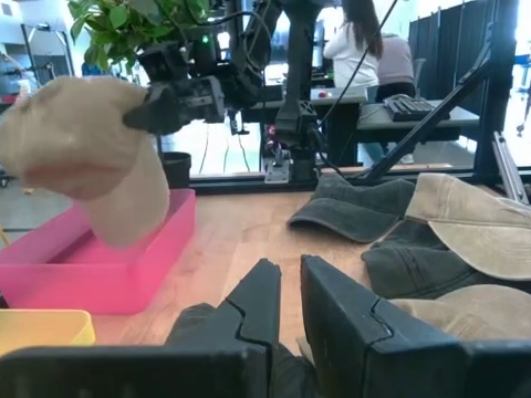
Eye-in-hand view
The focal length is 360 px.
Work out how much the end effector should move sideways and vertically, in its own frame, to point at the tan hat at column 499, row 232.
Right 24.5 centimetres, down 10.0 centimetres.

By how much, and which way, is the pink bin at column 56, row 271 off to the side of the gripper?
Left 22.4 centimetres.

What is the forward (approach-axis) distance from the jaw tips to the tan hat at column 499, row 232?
Approximately 24.1 centimetres.

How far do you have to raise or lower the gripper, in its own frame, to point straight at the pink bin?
Down 14.6 centimetres.

